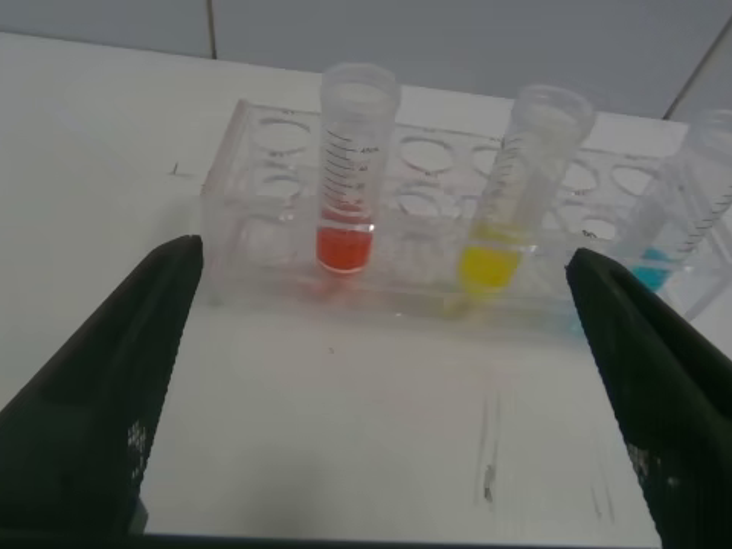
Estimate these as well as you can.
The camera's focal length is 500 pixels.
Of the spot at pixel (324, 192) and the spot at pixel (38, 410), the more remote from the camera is the spot at pixel (324, 192).
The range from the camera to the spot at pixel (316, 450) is 22cm.
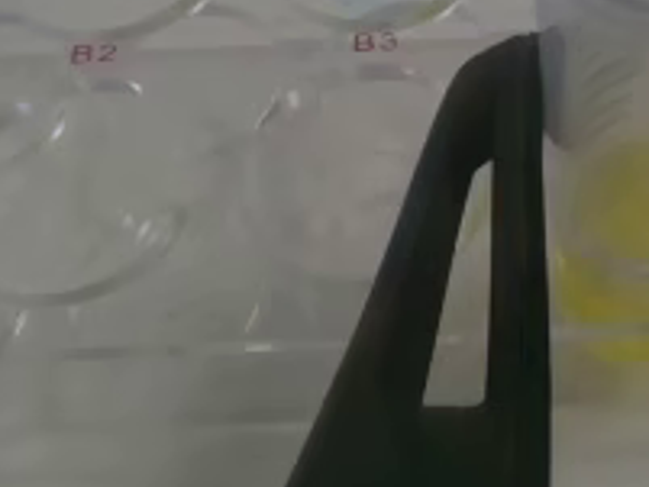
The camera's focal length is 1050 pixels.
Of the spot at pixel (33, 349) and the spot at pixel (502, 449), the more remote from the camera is the spot at pixel (33, 349).
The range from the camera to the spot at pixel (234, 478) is 19cm.
